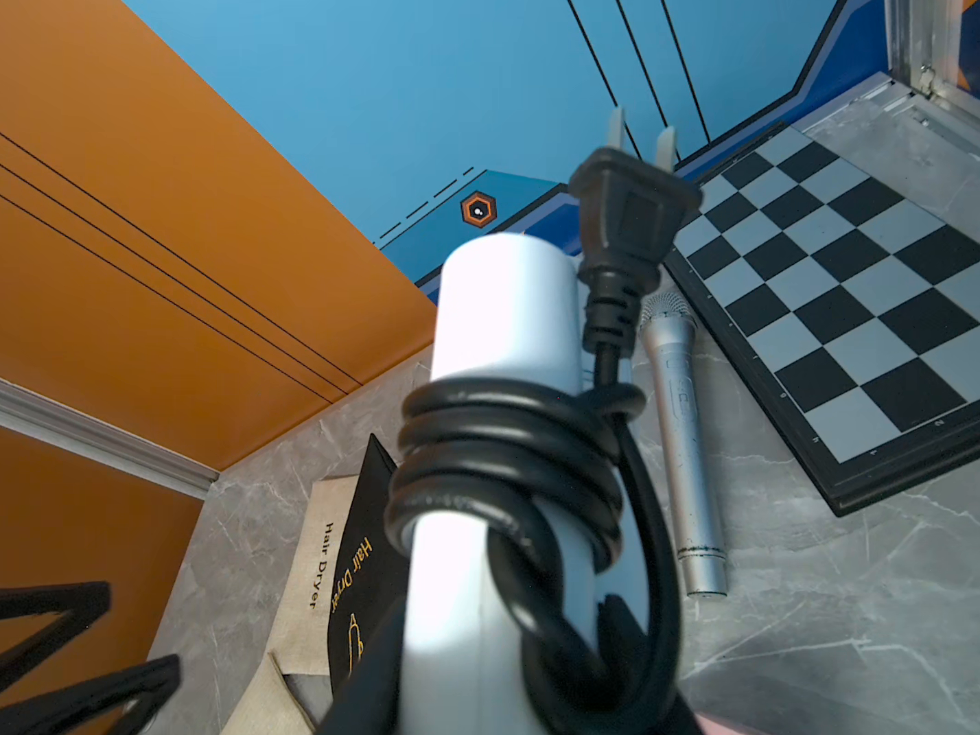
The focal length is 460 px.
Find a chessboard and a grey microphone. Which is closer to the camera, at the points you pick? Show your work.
Chessboard: pixel (906, 355), depth ≈ 28.8 cm
Grey microphone: pixel (668, 326), depth ≈ 39.4 cm
Depths: 28.8 < 39.4
Closer to the camera: chessboard
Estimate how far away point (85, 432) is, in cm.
76.1
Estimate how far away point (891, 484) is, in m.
0.279
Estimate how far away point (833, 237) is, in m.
0.355
